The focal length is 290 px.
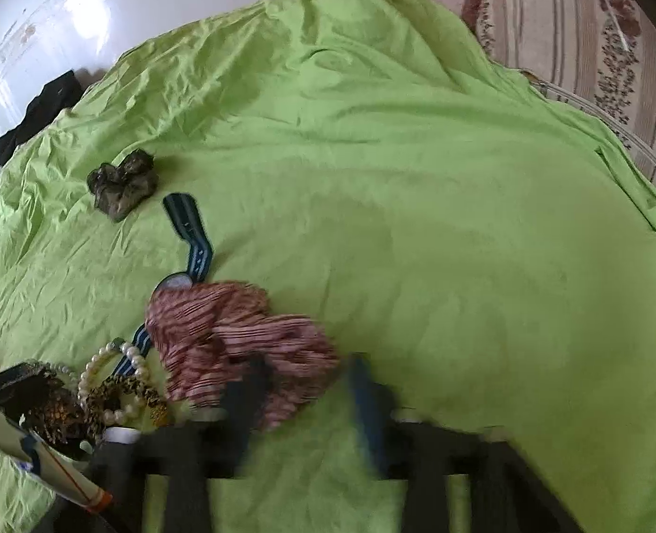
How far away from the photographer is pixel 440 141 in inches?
8.56

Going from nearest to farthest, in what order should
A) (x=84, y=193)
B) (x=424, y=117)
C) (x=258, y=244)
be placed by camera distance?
(x=258, y=244)
(x=424, y=117)
(x=84, y=193)

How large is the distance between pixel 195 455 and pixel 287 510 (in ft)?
0.215

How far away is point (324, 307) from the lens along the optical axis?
0.153 metres

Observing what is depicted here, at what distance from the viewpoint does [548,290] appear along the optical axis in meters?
0.125

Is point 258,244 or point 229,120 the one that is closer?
point 258,244

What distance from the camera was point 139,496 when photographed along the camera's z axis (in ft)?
0.148

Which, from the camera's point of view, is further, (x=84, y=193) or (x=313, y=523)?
(x=84, y=193)

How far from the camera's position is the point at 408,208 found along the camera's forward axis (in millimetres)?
186

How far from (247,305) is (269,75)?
332 millimetres

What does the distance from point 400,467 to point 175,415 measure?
124 mm

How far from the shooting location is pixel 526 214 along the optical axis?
158mm

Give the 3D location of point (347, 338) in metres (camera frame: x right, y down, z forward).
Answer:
(0.010, 0.035, 0.138)

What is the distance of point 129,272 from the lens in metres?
0.212

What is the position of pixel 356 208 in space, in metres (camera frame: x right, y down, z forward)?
(0.020, -0.040, 0.197)

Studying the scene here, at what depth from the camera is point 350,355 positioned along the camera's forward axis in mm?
130

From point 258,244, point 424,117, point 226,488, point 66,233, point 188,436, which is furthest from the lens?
point 66,233

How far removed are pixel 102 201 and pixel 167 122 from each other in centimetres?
14.2

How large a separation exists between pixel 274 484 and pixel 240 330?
0.072 m

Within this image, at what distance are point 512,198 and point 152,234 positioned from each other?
302mm

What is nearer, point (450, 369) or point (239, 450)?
point (239, 450)

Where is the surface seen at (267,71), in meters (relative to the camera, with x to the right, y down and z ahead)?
(-0.075, -0.263, 0.319)

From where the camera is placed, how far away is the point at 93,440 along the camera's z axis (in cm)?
10.9
